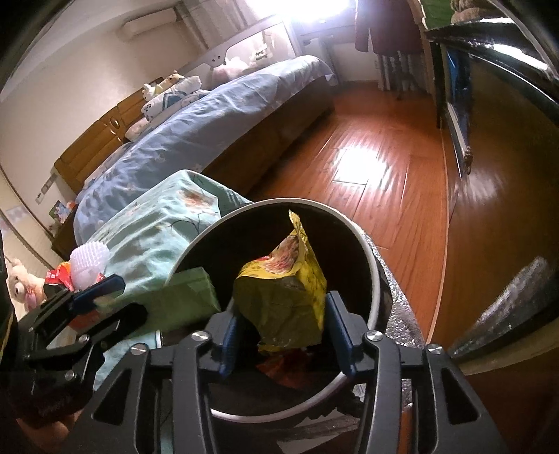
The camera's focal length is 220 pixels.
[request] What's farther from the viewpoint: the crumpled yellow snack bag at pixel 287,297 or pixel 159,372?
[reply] The crumpled yellow snack bag at pixel 287,297
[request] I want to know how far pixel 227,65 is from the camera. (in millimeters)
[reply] Approximately 1499 millimeters
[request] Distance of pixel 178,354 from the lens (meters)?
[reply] Approximately 0.064 meters
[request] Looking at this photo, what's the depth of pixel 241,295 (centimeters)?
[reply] Approximately 10.0 centimeters
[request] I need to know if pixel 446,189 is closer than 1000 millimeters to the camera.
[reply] Yep
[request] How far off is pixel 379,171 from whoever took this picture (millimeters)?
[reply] Approximately 863 millimeters
